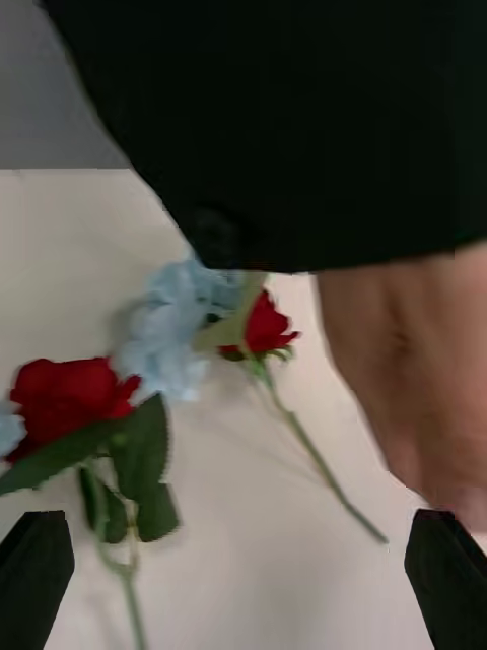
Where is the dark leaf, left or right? Left.
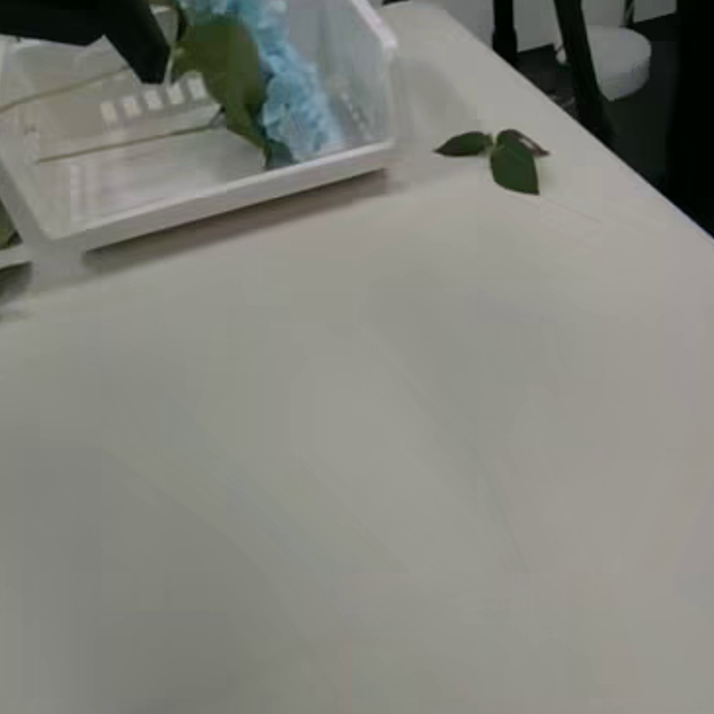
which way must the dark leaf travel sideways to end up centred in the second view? Left.
